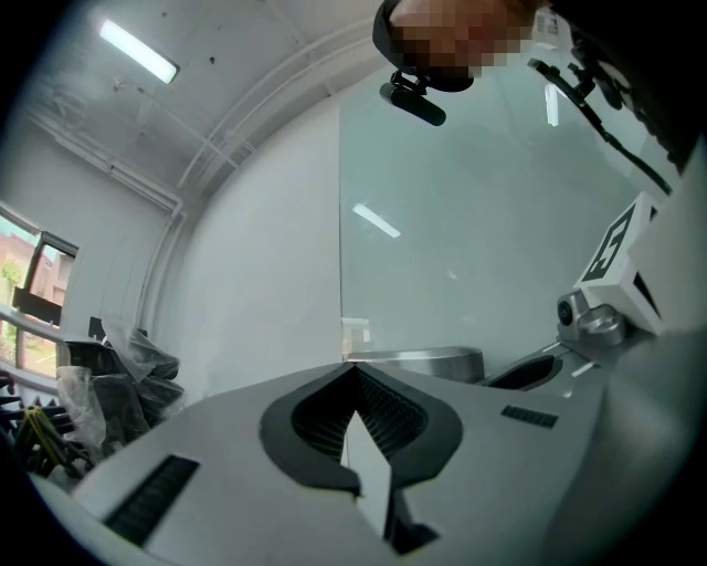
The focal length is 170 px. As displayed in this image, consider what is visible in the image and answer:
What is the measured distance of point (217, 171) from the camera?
1970 mm

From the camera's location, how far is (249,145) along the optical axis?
70.47 inches
